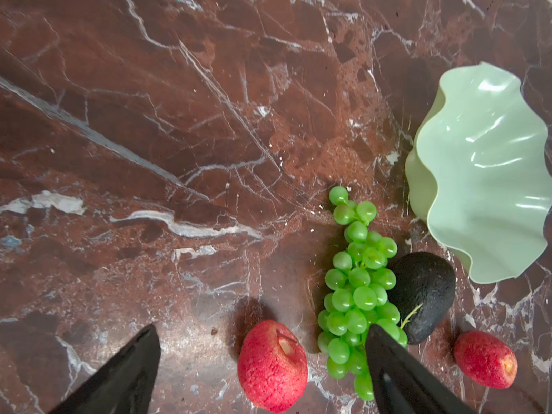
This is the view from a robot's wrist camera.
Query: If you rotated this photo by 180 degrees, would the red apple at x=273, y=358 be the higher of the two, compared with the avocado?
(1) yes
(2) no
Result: (1) yes
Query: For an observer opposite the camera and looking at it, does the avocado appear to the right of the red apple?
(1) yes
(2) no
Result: (2) no
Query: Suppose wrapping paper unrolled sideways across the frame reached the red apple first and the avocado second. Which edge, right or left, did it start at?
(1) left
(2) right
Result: (1) left
